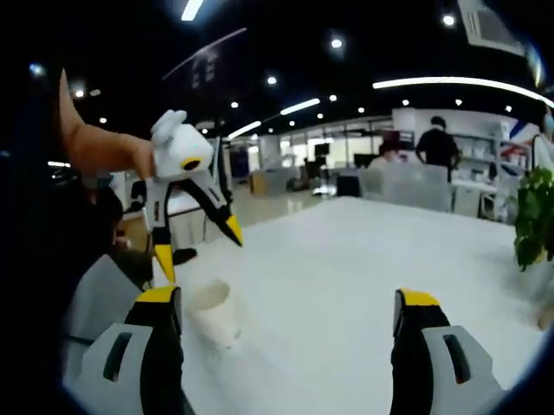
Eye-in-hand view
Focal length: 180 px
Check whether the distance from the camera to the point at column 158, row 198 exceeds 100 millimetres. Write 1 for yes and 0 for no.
1
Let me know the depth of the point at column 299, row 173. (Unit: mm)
It's 6111 millimetres away.
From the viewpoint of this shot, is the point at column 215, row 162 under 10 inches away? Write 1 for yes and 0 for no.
0
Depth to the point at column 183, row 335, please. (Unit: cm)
Around 24 centimetres.
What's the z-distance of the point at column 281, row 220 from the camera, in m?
Its depth is about 0.88 metres.
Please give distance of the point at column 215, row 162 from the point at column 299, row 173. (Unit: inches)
Best guess: 221 inches.
